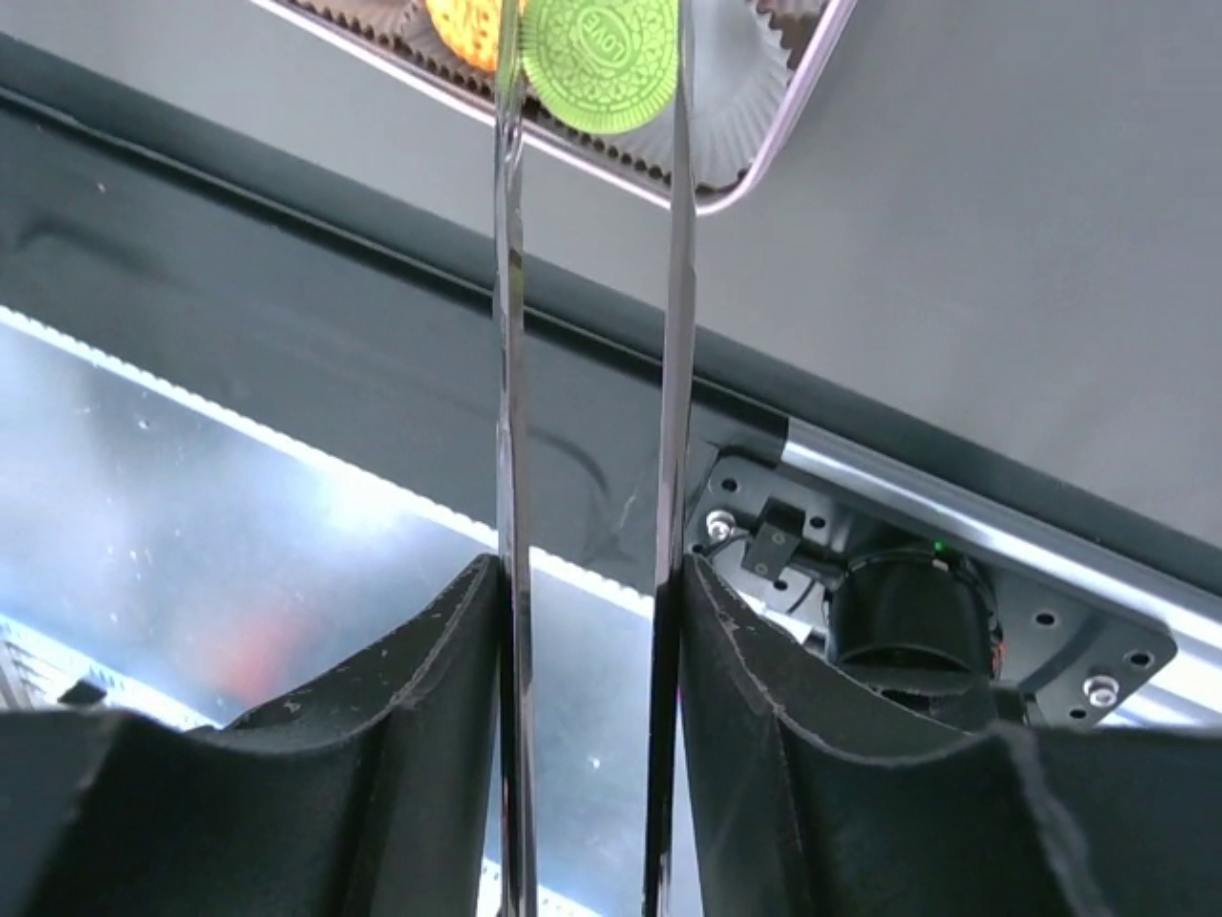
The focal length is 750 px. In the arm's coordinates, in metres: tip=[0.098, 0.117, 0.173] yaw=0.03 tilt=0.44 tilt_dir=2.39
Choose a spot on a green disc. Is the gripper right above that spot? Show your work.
Green disc: pixel (600, 58)
Going straight down, the gripper lands at: (739, 291)
Gap right in the picture ≈ -0.016 m
Gap up in the picture ≈ 0.087 m
Picture right, in the arm's axes = (cos(yaw), sin(yaw)) = (cos(0.03), sin(0.03)) = (1.000, 0.030)
Picture up, in the arm's axes = (-sin(yaw), cos(yaw)) = (-0.030, 1.000)
Move = gap right × picture right + gap up × picture up = -0.016 × (1.000, 0.030) + 0.087 × (-0.030, 1.000) = (-0.019, 0.087) m
Target = tip + move = (0.098, 0.117) + (-0.019, 0.087) = (0.079, 0.204) m
Distance to move = √((-0.019)² + 0.087²) = 0.089 m
Lined up (within 0.02 m)? 0.089 ≥ 0.02, so no
